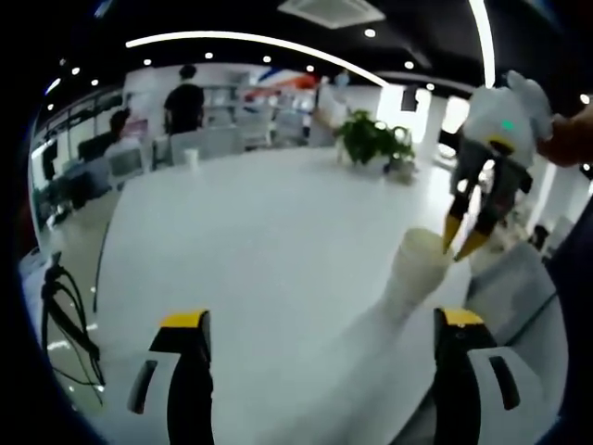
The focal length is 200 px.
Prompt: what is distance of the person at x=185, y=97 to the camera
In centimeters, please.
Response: about 148.9 centimeters

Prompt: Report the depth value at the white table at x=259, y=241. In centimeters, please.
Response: about 38.0 centimeters

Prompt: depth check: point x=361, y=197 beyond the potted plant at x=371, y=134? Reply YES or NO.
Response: NO

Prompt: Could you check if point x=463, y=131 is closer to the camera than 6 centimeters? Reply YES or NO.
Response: NO

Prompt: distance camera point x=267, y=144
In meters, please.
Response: about 2.821 meters

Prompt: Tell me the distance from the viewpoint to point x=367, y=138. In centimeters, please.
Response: about 78.3 centimeters

